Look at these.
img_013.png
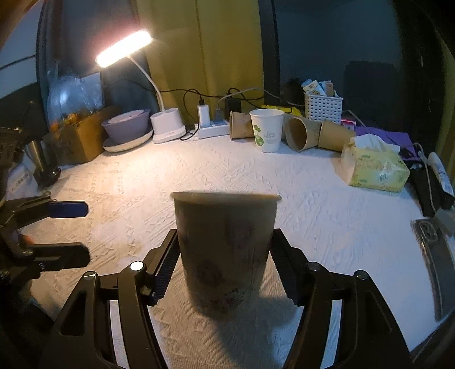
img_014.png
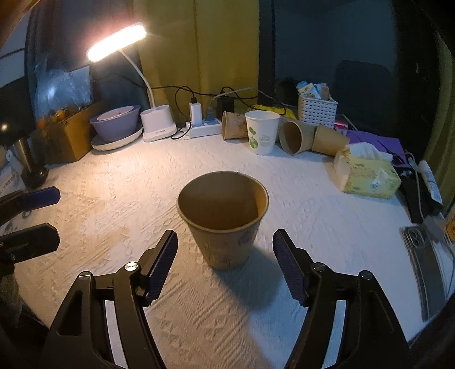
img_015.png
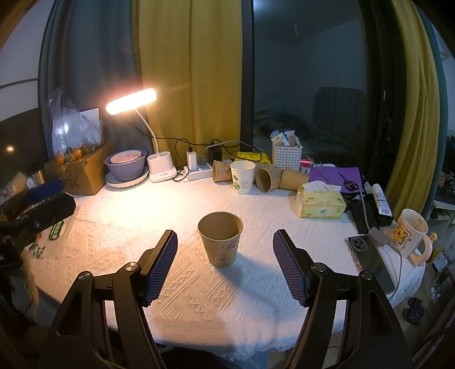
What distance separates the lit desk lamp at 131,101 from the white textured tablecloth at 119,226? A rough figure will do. 331 mm
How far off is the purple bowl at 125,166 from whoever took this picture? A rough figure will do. 506 mm
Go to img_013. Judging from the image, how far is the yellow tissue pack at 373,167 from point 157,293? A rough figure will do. 303 mm
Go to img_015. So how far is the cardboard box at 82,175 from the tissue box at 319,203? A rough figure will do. 699 mm
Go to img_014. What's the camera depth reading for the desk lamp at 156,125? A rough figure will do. 459 mm
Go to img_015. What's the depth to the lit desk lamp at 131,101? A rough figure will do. 382 mm
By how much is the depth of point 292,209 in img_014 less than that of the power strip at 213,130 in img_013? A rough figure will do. 220 mm
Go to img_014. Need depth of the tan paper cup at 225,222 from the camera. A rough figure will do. 180 mm
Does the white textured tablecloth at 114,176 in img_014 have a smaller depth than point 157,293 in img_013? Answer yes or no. No
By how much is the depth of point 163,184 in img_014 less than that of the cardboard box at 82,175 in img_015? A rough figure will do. 147 mm
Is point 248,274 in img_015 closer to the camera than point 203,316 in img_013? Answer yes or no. No
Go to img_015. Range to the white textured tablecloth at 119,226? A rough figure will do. 369 mm
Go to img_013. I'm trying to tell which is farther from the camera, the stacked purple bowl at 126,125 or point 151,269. The stacked purple bowl at 126,125
